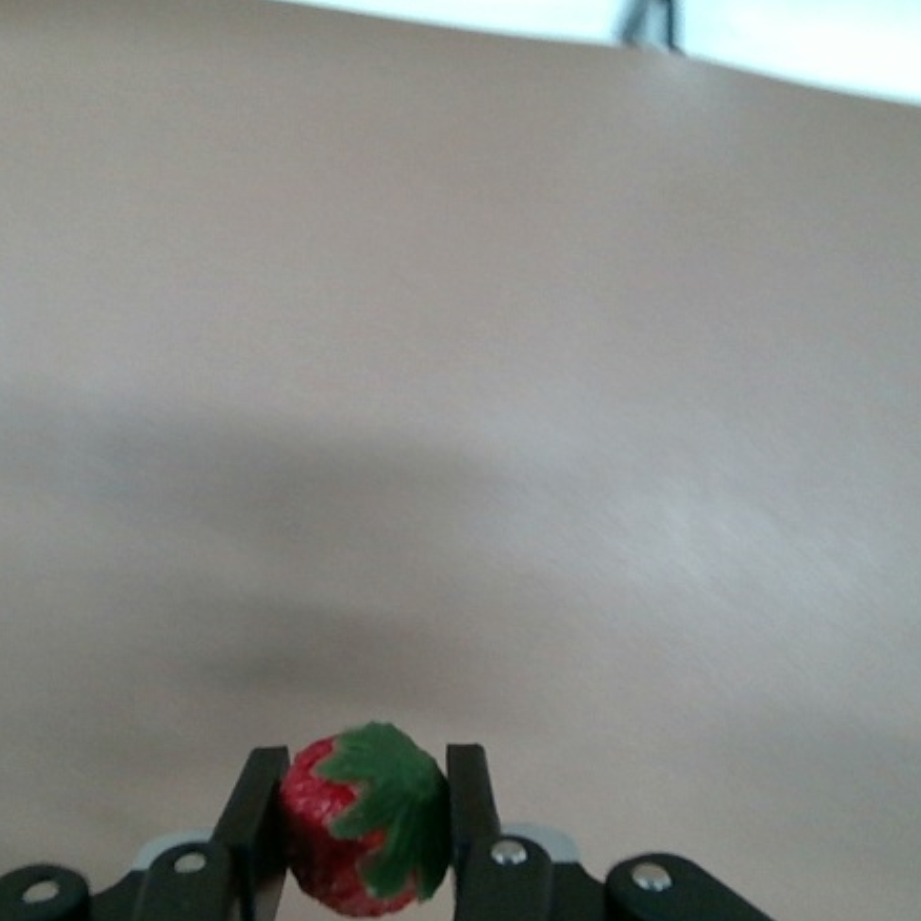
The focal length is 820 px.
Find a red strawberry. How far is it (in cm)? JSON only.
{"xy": [362, 793], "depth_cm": 13.6}
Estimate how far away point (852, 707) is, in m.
0.290
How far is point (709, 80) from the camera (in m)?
0.301
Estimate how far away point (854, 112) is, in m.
0.296
